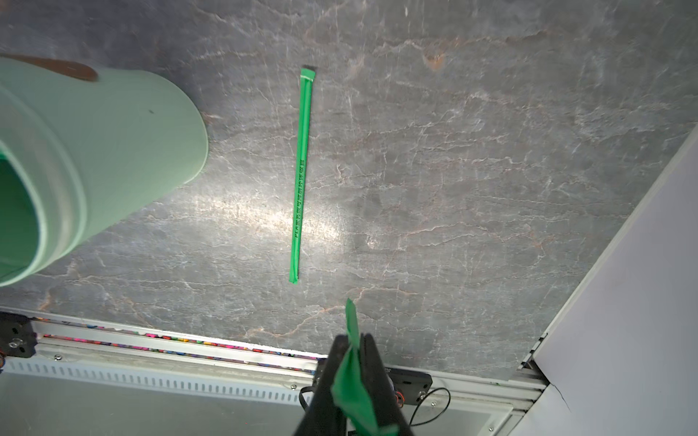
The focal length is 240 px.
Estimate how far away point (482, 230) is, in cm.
31.1
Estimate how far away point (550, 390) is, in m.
0.442
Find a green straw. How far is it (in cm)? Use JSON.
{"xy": [306, 73], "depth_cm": 23.3}
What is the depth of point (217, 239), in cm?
30.0
